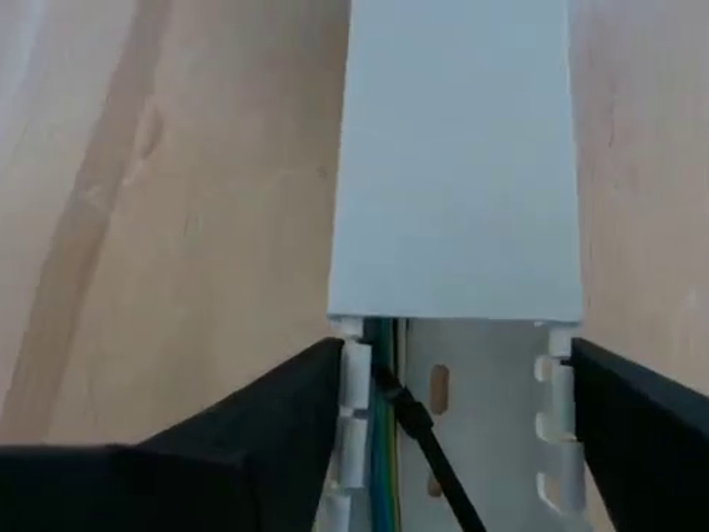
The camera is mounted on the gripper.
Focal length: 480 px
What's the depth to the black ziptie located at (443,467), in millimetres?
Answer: 121 mm or so.
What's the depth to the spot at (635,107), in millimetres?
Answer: 153 mm or so.
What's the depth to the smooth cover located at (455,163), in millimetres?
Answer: 96 mm or so.
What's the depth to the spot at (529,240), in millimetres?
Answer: 91 mm or so.
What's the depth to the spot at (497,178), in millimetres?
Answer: 94 mm or so.
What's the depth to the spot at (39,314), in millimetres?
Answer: 152 mm or so.
